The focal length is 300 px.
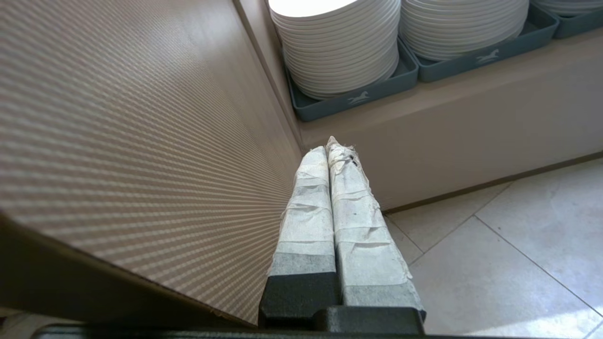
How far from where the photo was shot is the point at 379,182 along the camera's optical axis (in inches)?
31.14

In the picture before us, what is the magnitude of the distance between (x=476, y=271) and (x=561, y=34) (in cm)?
57.7

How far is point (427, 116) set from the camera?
0.627 metres

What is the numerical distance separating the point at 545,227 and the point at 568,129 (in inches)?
10.42

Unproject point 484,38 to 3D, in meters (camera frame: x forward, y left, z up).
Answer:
(0.586, -0.355, 0.260)

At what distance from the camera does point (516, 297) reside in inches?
28.84

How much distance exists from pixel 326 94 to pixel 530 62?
409 mm

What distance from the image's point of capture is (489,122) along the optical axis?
66.9 cm

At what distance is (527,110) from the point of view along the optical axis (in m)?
0.658

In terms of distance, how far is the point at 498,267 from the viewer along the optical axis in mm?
784

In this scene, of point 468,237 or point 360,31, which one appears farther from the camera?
point 468,237

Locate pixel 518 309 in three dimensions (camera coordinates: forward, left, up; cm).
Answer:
(71.8, -51.9, -33.1)

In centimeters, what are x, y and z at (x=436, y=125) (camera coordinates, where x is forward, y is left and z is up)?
(65.1, -28.9, 9.9)

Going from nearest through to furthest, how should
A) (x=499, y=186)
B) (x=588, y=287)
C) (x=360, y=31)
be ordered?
(x=360, y=31) < (x=588, y=287) < (x=499, y=186)

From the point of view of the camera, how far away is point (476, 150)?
743 mm

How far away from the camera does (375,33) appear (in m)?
0.567

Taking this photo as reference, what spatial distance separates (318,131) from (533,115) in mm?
486

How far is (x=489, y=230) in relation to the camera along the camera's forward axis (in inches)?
33.12

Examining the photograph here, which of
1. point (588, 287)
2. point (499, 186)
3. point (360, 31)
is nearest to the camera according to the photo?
point (360, 31)

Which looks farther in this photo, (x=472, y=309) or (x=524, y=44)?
(x=472, y=309)

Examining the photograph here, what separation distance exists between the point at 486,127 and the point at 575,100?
19.2cm

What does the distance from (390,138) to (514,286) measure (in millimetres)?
500

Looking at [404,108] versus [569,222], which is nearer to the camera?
[404,108]
